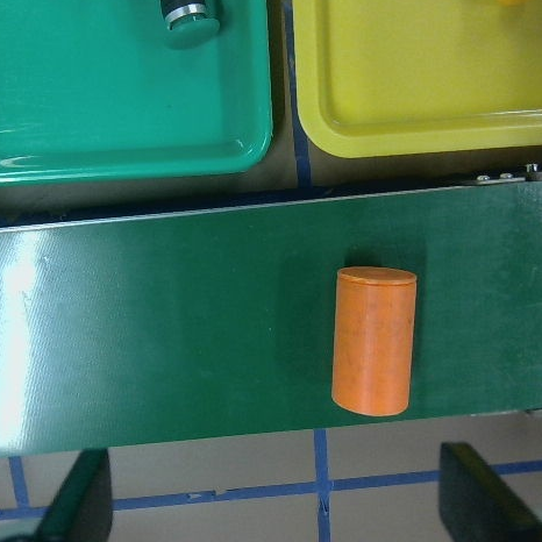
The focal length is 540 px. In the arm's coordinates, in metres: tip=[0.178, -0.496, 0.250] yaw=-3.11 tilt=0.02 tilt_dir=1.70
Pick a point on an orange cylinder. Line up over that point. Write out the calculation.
Orange cylinder: at (375, 302)
Where the gripper would land: (250, 321)
Offset right in the image ≈ 0.072 m
Offset up in the image ≈ 0.017 m
Image right, in the arm's axes = (cos(yaw), sin(yaw)) = (cos(-3.11), sin(-3.11)) = (-1.000, -0.032)
Image up, in the arm's axes = (-sin(yaw), cos(yaw)) = (0.032, -1.000)
Move = offset right × image right + offset up × image up = 0.072 × (-1.000, -0.032) + 0.017 × (0.032, -1.000) = (-0.071, -0.019) m
New position = tip + move = (0.178, -0.496) + (-0.071, -0.019) = (0.107, -0.515) m
Distance to move = √((-0.071)² + (-0.019)²) = 0.073 m
Already lined up (within 0.02 m)? 0.073 ≥ 0.02, so no
